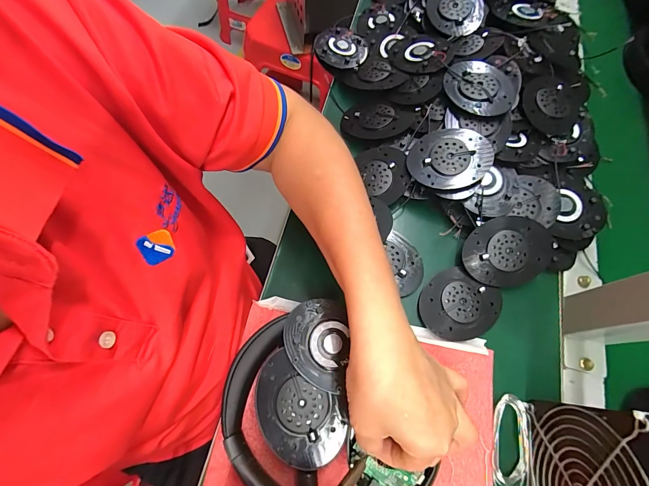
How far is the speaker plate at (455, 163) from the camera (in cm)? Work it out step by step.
Edge pixels: (406, 158), (494, 158)
Actual size: about 9.4 cm
Size in pixels = 494 - 406 = 88 px
Focal length: about 330 px
Depth = focal length * actual size / size in pixels = 330 * 9.4 / 88 = 35.2 cm
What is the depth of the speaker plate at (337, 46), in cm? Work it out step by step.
Edge pixels: (313, 48), (368, 48)
Actual size: about 7.3 cm
Size in pixels = 368 - 313 = 55 px
Depth = focal length * actual size / size in pixels = 330 * 7.3 / 55 = 43.8 cm
